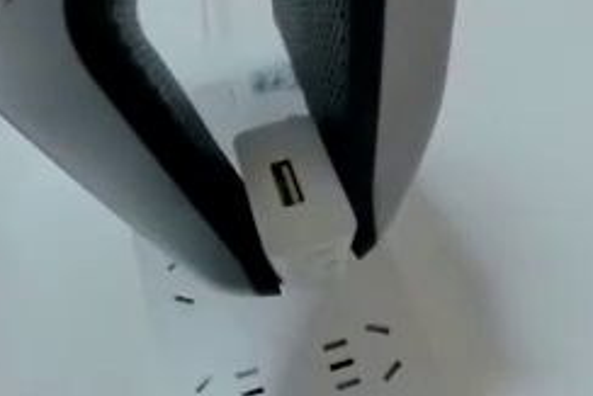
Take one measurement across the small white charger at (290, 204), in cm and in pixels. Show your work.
Actual size: about 2.7 cm
Edge pixels: (253, 217), (340, 188)
Size in the image = sqrt((340 - 253)^2 + (217 - 188)^2) = 92 px
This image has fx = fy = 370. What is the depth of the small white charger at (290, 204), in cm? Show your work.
Distance from the camera = focal length * actual size / size in the image = 370 * 2.7 / 92 = 10.9 cm
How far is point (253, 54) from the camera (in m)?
0.186
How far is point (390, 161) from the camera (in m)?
0.109
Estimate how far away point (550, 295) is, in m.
0.137
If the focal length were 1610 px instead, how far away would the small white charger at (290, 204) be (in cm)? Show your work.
Distance from the camera = focal length * actual size / size in the image = 1610 * 2.7 / 92 = 47.2 cm
